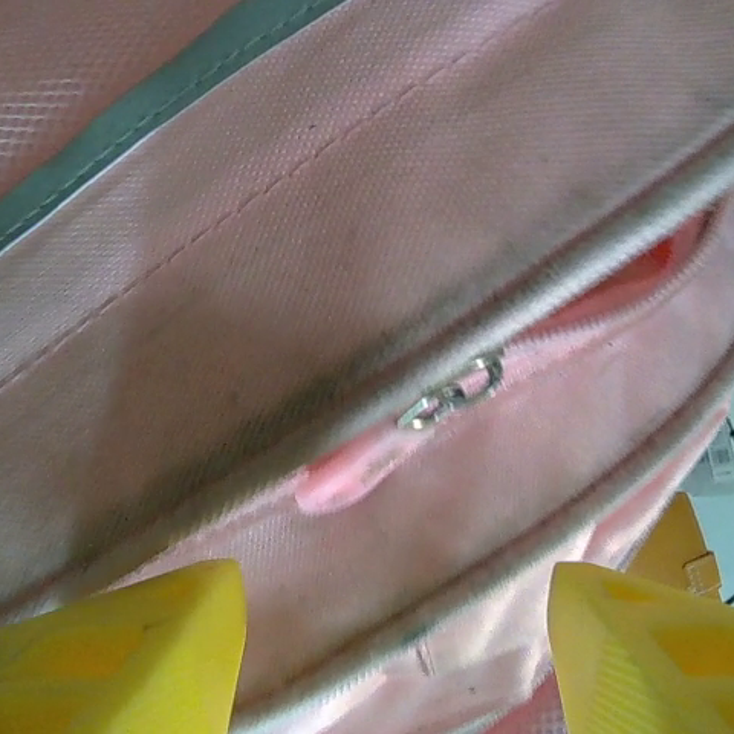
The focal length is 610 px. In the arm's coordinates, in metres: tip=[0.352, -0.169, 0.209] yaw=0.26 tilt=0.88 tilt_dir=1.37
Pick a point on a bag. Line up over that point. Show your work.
Bag: at (366, 298)
Going straight down, the gripper lands at: (178, 569)
Gap right in the image ~ -0.010 m (as if seen from straight overhead; perspective puts the point's pixel right of the landing spot)
Gap up in the image ~ 0.043 m
Image right, in the arm's axes = (cos(yaw), sin(yaw)) = (cos(0.26), sin(0.26)) = (0.966, 0.257)
Image up, in the arm's axes = (-sin(yaw), cos(yaw)) = (-0.257, 0.966)
Move = gap right * image right + gap up * image up = -0.010 * (0.966, 0.257) + 0.043 * (-0.257, 0.966) = (-0.021, 0.039) m
Goal = tip + move = (0.352, -0.169) + (-0.021, 0.039) = (0.331, -0.130) m
Length of the move = sqrt((-0.021)**2 + 0.039**2) = 0.044 m
Lined up already (within 0.02 m)? 0.044 >= 0.02, so no
